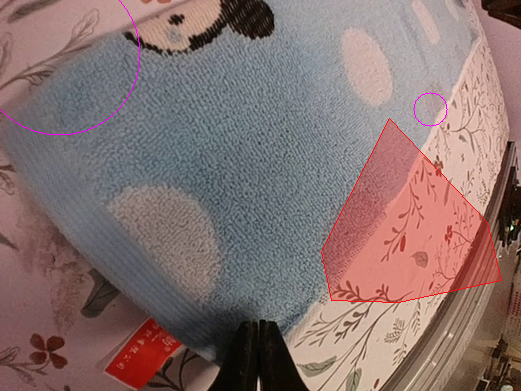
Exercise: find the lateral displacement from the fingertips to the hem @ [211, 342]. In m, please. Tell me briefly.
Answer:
About 0.017 m to the left.
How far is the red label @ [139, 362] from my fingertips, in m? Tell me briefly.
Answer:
approx 0.045 m
